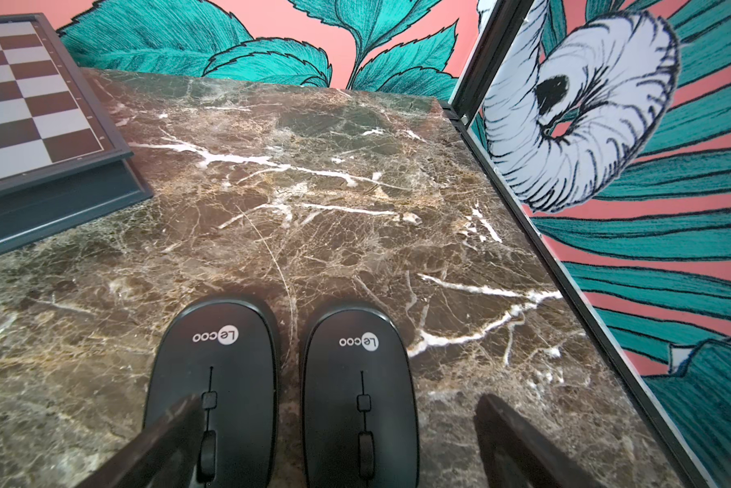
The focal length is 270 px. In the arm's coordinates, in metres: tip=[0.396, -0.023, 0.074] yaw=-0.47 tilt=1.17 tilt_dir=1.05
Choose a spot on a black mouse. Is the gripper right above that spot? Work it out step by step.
Black mouse: at (358, 407)
Where the gripper would land: (329, 425)
Offset right in the picture ≈ 0.012 m
Offset up in the picture ≈ 0.006 m
Picture right, in the arm's axes = (cos(yaw), sin(yaw)) = (cos(-0.47), sin(-0.47)) = (0.892, -0.453)
Picture up, in the arm's axes = (-sin(yaw), cos(yaw)) = (0.453, 0.892)
Move = offset right × picture right + offset up × picture up = 0.012 × (0.892, -0.453) + 0.006 × (0.453, 0.892) = (0.013, 0.000) m
New position = tip + move = (0.396, -0.023) + (0.013, 0.000) = (0.409, -0.023) m
Length of the move = √(0.013² + 0.000²) = 0.013 m
Lined up (within 0.02 m)? 0.013 < 0.02, so yes
